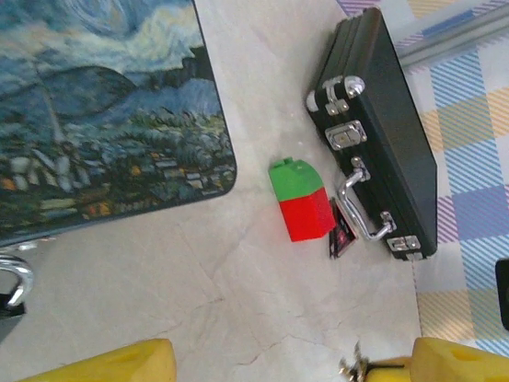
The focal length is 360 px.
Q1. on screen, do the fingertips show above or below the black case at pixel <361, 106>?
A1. Below

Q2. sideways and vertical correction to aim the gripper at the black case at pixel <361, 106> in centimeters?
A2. Right 7.3cm, up 1.8cm

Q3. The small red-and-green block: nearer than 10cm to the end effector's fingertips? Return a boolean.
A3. False

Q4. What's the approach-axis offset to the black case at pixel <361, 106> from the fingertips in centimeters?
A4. Approx. 31.0cm

